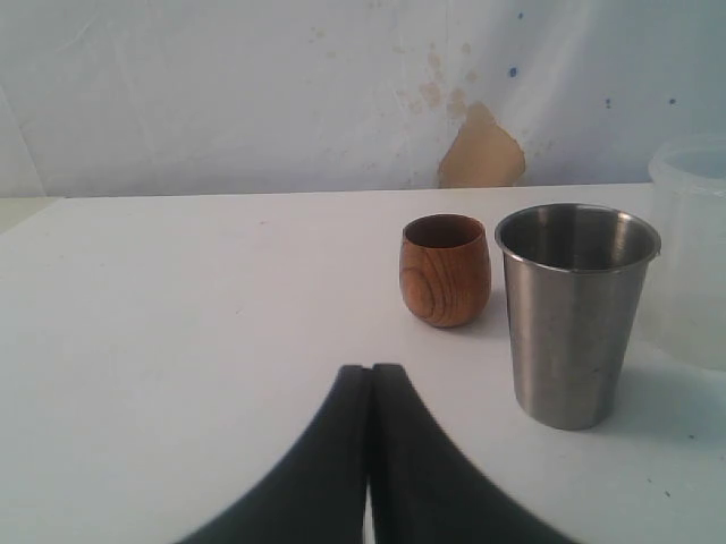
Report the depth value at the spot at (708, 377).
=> 14.8 inches
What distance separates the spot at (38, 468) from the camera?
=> 13.8 inches
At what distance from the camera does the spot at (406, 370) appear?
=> 15.9 inches
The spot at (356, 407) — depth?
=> 3.8 inches
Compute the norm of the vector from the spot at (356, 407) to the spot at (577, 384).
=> 10.3 inches
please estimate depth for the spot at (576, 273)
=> 10.9 inches
